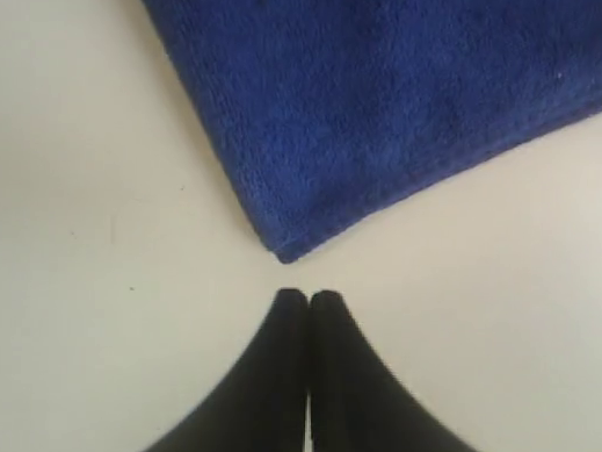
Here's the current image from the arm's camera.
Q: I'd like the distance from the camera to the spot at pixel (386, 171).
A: Approx. 16.5 centimeters.
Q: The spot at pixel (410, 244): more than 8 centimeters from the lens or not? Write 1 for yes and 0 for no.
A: 1
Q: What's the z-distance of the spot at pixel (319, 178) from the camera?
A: Approx. 16.4 centimeters.
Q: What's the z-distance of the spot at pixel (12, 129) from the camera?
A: Approx. 15.4 centimeters.
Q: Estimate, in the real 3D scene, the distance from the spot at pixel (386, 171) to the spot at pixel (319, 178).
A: Approx. 2.0 centimeters.
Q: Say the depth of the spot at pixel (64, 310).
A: Approx. 16.9 centimeters.
